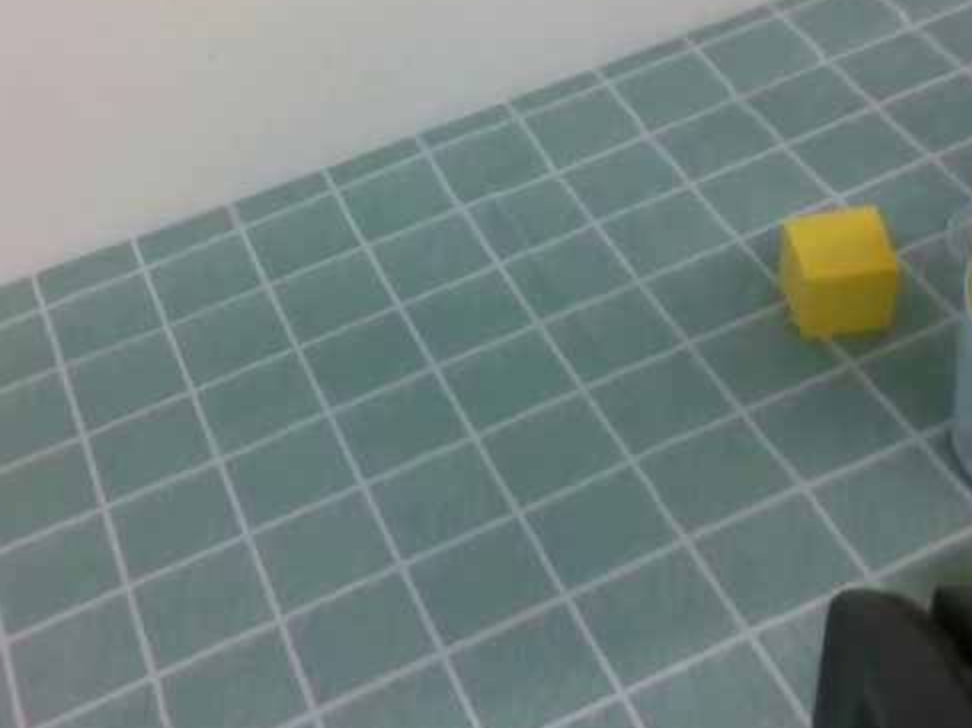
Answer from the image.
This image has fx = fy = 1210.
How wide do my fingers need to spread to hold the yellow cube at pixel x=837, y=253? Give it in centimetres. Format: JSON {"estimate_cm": 4.9}
